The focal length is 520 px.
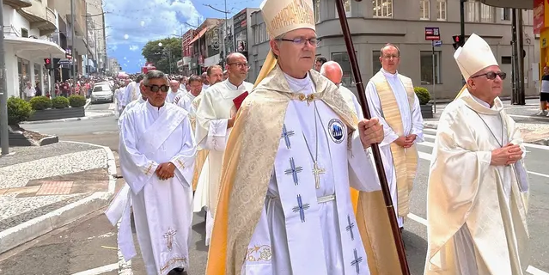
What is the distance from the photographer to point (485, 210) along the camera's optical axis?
10.4ft

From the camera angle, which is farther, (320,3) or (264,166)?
(320,3)

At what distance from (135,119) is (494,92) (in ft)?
10.2

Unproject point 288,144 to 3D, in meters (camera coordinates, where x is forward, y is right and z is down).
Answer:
(2.63, 0.07, 0.04)

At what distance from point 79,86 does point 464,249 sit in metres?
46.5

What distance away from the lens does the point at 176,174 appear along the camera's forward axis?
491 centimetres

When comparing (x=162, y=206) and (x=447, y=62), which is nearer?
(x=162, y=206)

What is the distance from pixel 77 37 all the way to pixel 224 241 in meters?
71.9

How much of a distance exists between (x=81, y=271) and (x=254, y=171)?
342 centimetres

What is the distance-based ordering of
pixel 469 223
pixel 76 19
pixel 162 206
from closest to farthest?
1. pixel 469 223
2. pixel 162 206
3. pixel 76 19

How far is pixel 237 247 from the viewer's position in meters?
2.59

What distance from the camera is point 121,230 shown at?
4.97 m

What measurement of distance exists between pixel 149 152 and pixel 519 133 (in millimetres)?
3146

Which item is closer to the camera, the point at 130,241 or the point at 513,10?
the point at 130,241

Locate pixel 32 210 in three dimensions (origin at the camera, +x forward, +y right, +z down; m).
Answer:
(7.54, -3.43, 1.04)

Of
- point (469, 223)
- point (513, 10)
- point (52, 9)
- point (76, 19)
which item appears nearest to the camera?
point (469, 223)

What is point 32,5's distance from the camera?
33.2 metres

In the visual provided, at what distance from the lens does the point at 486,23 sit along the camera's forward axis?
36006mm

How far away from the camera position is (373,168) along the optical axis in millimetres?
2801

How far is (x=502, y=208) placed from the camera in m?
3.22

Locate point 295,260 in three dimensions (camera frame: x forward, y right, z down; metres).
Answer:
(2.53, 0.10, 0.61)

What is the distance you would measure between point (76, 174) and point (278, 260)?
9.11m

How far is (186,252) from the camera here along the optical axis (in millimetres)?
4884
